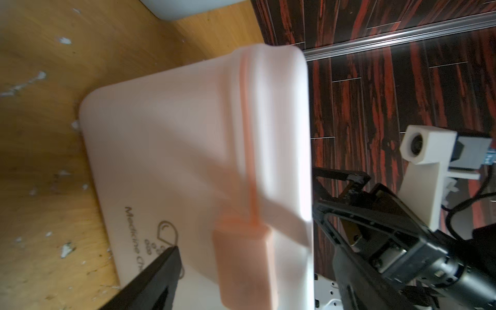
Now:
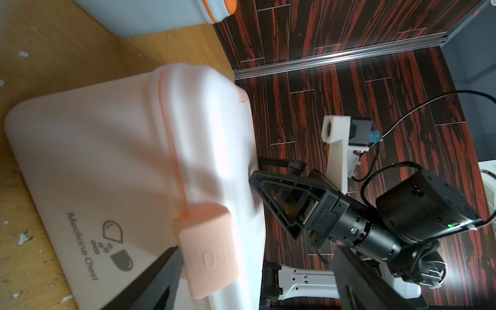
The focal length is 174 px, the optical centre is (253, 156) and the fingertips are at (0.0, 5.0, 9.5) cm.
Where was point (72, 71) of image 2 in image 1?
[115, 60]
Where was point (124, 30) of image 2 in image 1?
[168, 11]
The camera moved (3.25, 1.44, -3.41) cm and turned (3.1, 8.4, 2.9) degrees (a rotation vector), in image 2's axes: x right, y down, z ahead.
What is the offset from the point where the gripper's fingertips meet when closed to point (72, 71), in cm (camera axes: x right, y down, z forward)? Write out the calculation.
Match in image 1: (115, 60)
Lens distortion: small
Without the rotation = (115, 60) rotated by (-3.1, -8.4, -2.9) degrees = (67, 68)
Parallax in x = 67 - 72 = -5 px, too small to triangulate
Depth ≈ 16.7 cm
Right of the camera ≈ -17.5 cm
Down from the camera ≈ -7.7 cm
Offset = (right, down, depth) - fingertips = (-17.5, -7.7, 16.7) - (0.0, 5.0, 9.5) = (-17.5, -12.7, 7.2) cm
Between the fingers? no
